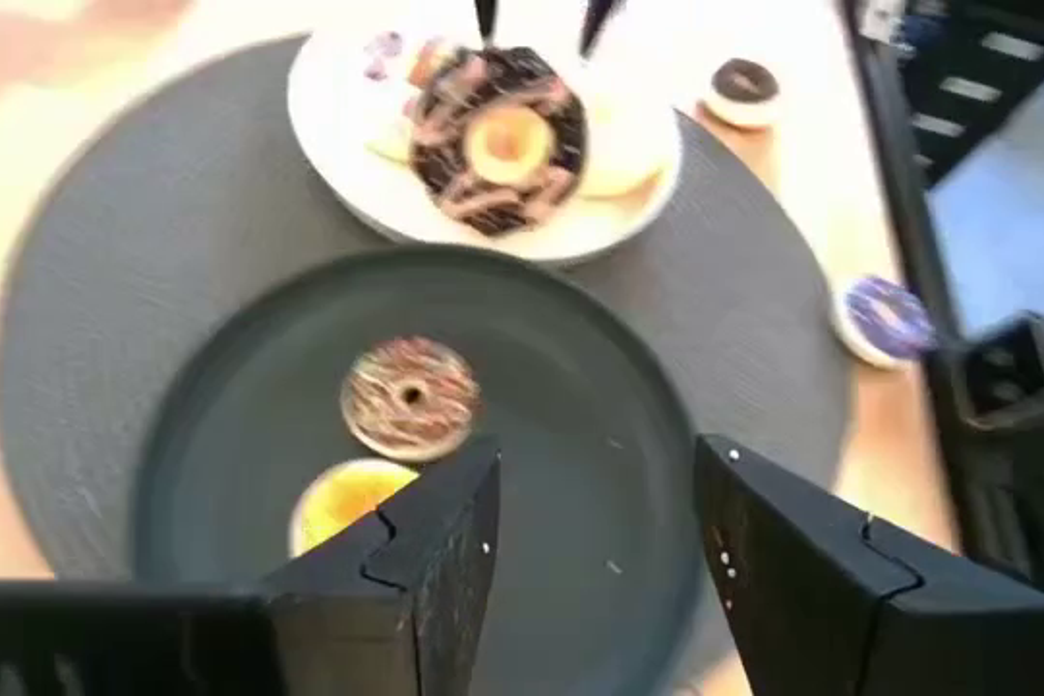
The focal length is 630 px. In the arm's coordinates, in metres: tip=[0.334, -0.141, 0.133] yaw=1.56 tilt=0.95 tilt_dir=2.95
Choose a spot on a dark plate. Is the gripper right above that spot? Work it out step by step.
Dark plate: at (584, 414)
Spot straight below the gripper: (462, 611)
Error right in the picture ≈ 0.045 m
Error up in the picture ≈ 0.076 m
Picture right, in the arm's axes = (cos(yaw), sin(yaw)) = (cos(1.56), sin(1.56)) = (0.011, 1.000)
Picture up, in the arm's axes = (-sin(yaw), cos(yaw)) = (-1.000, 0.011)
Move = error right * picture right + error up * picture up = 0.045 * (0.011, 1.000) + 0.076 * (-1.000, 0.011) = (-0.076, 0.046) m
Goal = tip + move = (0.334, -0.141) + (-0.076, 0.046) = (0.258, -0.095) m
Length of the move = sqrt((-0.076)^2 + 0.046^2) = 0.089 m
Lined up (within 0.02 m)? 0.089 >= 0.02, so no
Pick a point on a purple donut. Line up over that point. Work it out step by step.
Purple donut: at (890, 318)
Spot straight below the gripper: (462, 611)
Error right in the picture ≈ 0.200 m
Error up in the picture ≈ 0.138 m
Picture right, in the arm's axes = (cos(yaw), sin(yaw)) = (cos(1.56), sin(1.56)) = (0.011, 1.000)
Picture up, in the arm's axes = (-sin(yaw), cos(yaw)) = (-1.000, 0.011)
Move = error right * picture right + error up * picture up = 0.200 * (0.011, 1.000) + 0.138 * (-1.000, 0.011) = (-0.136, 0.202) m
Goal = tip + move = (0.334, -0.141) + (-0.136, 0.202) = (0.198, 0.061) m
Length of the move = sqrt((-0.136)^2 + 0.202^2) = 0.244 m
Lined up already (within 0.02 m)? 0.244 >= 0.02, so no
